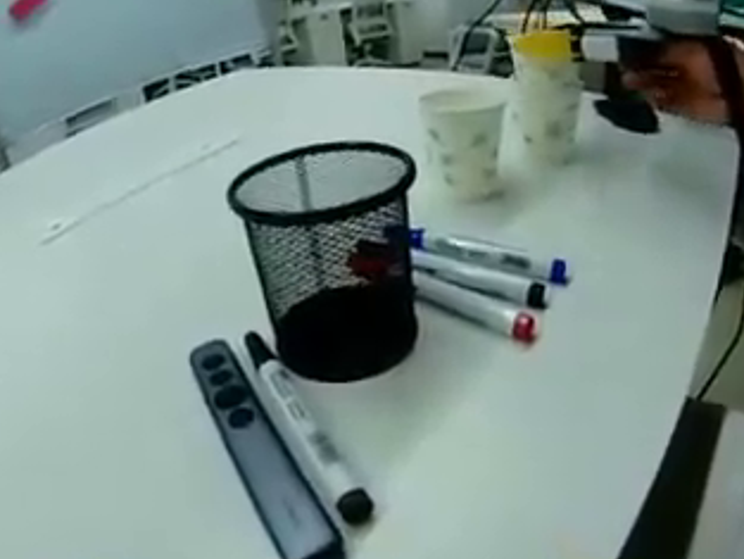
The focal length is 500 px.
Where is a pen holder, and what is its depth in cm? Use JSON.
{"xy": [345, 179], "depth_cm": 26.4}
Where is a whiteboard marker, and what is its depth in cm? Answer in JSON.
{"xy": [312, 448], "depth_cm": 21.1}
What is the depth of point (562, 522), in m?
0.182
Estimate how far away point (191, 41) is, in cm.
123.4
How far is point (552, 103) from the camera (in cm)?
40.4
